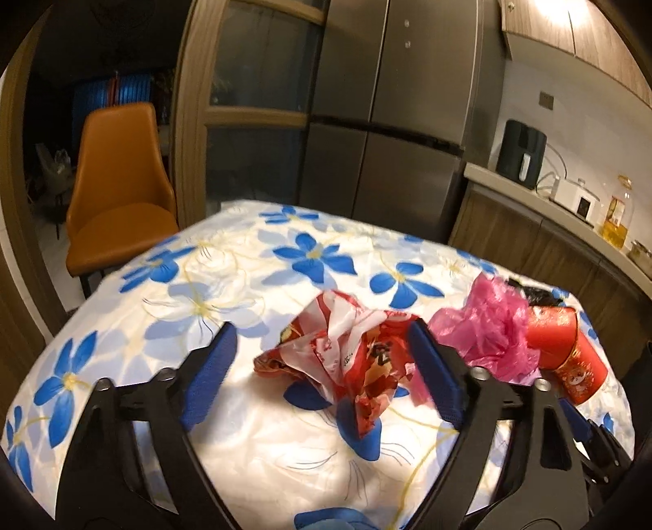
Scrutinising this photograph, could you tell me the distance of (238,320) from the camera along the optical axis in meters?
0.192

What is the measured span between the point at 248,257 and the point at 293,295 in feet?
0.265

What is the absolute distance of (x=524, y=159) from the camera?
738mm

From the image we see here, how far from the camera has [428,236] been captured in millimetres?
816

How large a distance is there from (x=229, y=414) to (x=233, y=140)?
1036 mm

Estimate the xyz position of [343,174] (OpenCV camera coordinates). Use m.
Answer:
(0.084, -0.356, 0.995)

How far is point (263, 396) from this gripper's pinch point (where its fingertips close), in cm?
6.7

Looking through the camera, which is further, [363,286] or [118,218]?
[118,218]

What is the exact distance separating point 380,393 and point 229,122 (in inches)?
40.96

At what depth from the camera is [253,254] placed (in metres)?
0.285

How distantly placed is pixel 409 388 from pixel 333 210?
985 mm

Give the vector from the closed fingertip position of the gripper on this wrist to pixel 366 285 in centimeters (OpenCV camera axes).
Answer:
(4.8, -0.6, 14.2)

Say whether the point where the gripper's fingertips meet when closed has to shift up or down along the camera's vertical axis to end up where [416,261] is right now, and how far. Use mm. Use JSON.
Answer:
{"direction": "up", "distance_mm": 31}

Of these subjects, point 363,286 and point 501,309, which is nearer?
point 501,309

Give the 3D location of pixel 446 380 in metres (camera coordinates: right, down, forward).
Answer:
(0.042, 0.041, 0.070)

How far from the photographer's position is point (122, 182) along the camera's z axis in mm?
766

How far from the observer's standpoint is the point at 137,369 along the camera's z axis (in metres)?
0.124

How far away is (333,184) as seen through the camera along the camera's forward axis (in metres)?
1.047

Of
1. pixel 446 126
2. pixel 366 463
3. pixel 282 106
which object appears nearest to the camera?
pixel 366 463

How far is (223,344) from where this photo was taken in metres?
0.092

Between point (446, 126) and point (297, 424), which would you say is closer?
point (297, 424)

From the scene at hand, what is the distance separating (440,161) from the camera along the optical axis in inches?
27.43

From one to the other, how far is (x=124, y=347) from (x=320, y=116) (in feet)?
3.688

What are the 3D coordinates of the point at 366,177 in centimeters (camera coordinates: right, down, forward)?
(16.8, -31.8, 92.0)

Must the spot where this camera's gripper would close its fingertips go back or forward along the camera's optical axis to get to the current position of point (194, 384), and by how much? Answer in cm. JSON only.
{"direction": "back", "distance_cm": 6.6}

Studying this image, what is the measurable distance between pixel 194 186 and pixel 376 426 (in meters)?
1.007

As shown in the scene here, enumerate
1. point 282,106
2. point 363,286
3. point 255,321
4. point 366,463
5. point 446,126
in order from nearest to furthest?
point 366,463 → point 255,321 → point 363,286 → point 446,126 → point 282,106
